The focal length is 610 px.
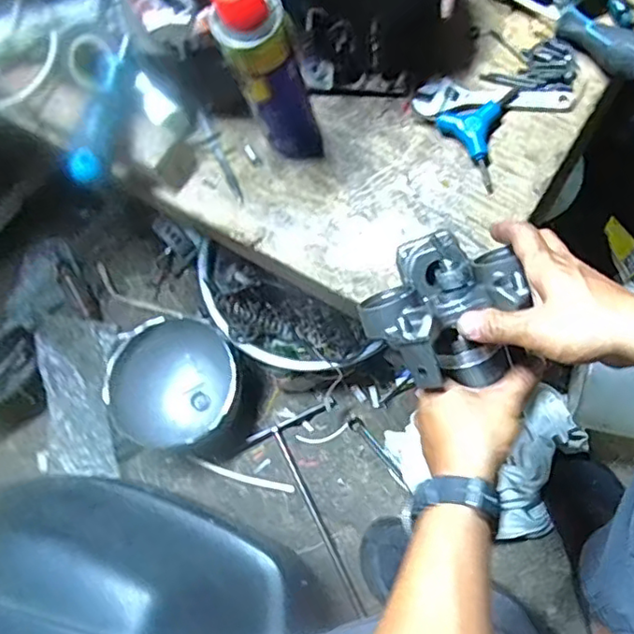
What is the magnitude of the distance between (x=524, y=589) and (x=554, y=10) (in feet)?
2.16

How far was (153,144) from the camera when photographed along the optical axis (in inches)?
23.90

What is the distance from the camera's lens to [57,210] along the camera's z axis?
1036mm

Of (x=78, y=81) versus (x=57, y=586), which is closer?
(x=57, y=586)

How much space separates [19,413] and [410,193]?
68.1 cm

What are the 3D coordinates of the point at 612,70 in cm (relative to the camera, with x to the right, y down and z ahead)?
(27.8, -22.7, 56.4)

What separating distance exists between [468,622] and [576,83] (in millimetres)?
500

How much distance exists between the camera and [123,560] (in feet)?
1.83

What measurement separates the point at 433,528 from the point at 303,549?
0.47 metres

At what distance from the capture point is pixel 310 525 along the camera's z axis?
31.59 inches

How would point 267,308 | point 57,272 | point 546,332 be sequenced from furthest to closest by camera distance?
point 57,272 → point 267,308 → point 546,332

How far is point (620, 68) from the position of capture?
1.821ft

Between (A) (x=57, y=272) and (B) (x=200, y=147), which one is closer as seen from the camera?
(B) (x=200, y=147)

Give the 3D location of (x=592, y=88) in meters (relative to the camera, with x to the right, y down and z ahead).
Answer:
(0.264, -0.213, 0.573)

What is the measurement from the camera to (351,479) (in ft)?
2.68

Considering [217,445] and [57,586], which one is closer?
[57,586]

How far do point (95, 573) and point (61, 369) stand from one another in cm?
39.4

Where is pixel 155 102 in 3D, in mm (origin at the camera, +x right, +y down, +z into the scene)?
(-134, -184, 627)

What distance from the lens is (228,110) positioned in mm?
634

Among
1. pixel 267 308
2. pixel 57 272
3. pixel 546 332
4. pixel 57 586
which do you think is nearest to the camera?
pixel 546 332

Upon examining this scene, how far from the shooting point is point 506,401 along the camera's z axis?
428 mm

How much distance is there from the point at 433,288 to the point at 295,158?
20.4 centimetres

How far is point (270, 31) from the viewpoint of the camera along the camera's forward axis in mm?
492
